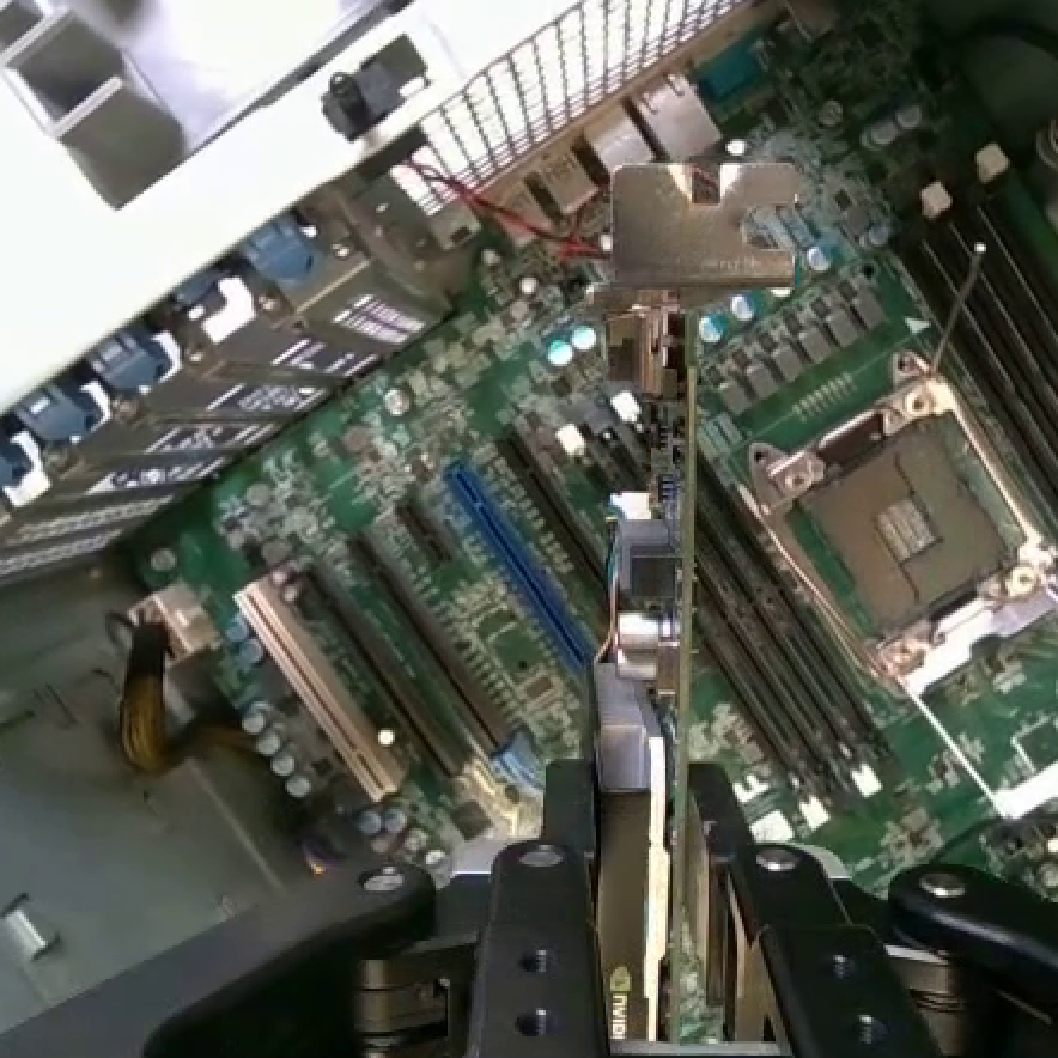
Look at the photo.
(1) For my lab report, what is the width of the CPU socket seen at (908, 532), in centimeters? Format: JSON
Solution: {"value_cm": 7.6}
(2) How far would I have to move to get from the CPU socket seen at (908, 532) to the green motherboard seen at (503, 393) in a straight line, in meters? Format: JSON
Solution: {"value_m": 0.143}
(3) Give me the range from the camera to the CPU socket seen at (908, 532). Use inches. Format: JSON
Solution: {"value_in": 12.4}
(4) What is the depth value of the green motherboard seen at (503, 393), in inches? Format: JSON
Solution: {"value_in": 12.5}
